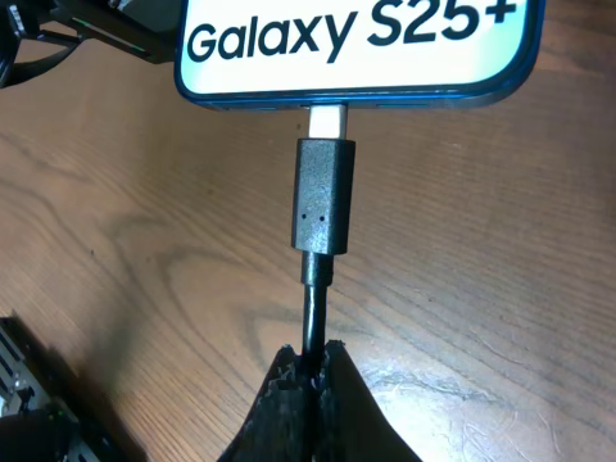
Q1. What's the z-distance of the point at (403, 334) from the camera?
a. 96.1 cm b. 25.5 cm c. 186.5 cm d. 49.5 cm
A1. b

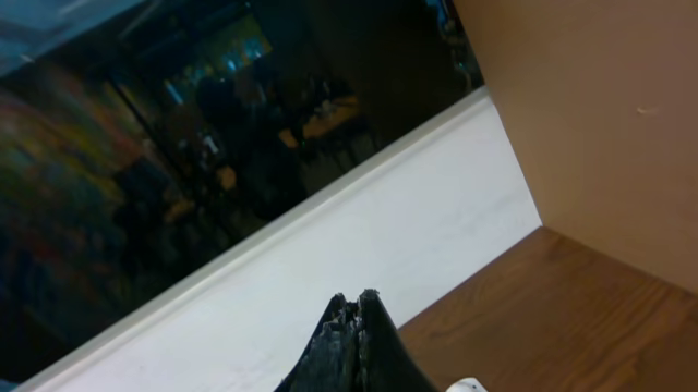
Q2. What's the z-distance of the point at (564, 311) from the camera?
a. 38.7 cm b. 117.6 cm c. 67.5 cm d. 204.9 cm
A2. c

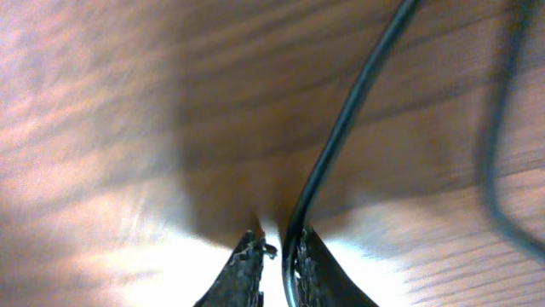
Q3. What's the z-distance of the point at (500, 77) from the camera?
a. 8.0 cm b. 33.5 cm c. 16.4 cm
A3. a

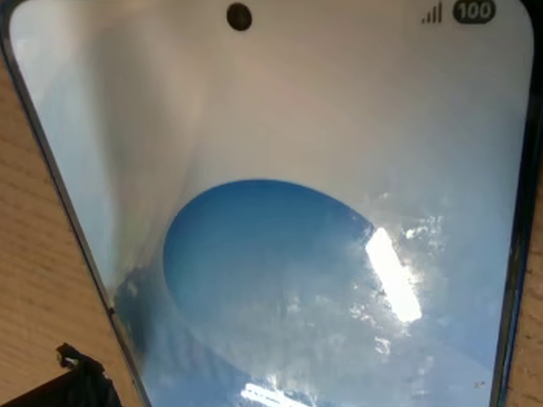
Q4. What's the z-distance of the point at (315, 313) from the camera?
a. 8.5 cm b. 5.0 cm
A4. a

